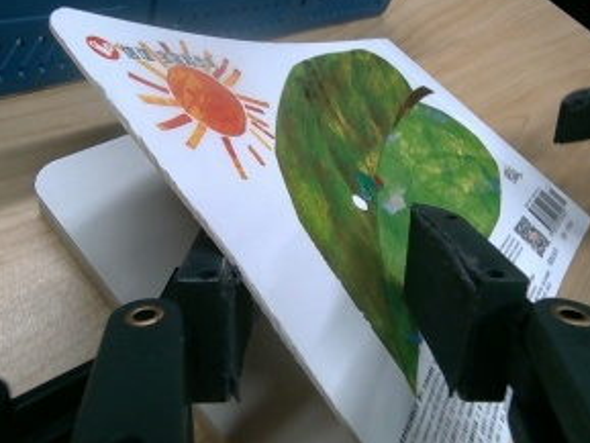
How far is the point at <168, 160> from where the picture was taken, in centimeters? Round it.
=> About 8 cm
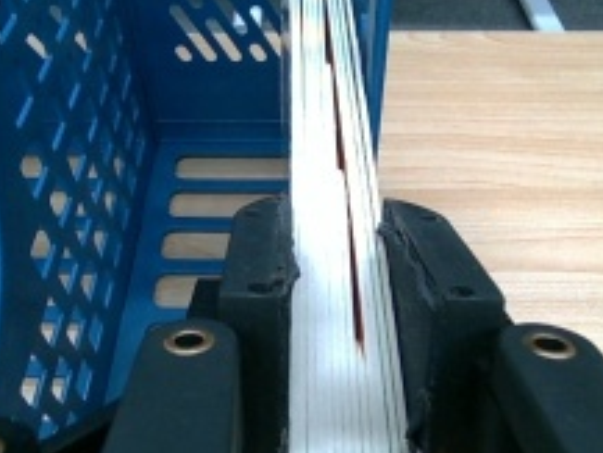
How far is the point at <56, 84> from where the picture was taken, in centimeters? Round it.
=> About 16 cm
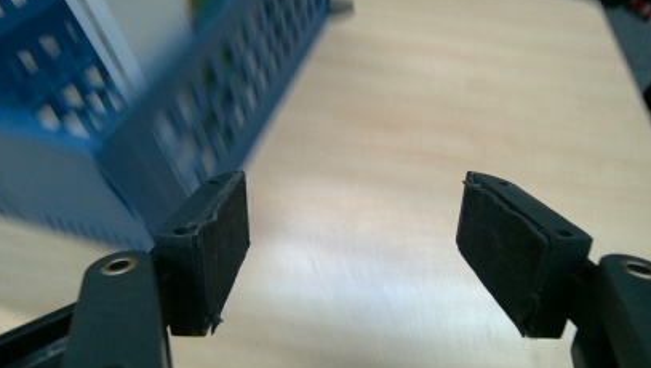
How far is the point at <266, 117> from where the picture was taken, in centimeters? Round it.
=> About 23 cm
